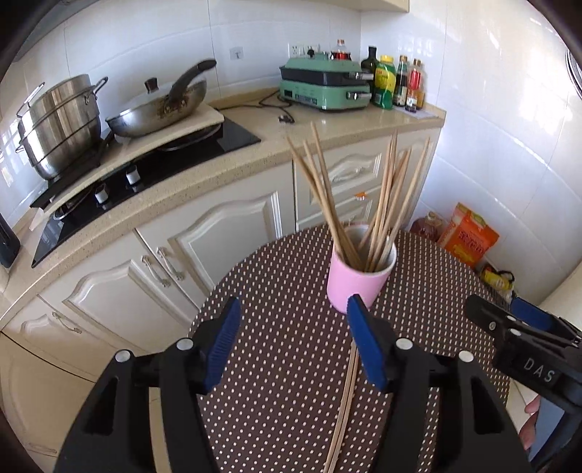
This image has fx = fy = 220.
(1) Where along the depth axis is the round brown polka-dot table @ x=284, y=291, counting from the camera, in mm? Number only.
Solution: 352
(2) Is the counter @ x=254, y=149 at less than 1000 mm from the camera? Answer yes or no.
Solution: Yes.
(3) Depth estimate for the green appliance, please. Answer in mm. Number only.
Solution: 586
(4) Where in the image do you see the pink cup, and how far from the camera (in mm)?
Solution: x=358, y=280, 248 mm
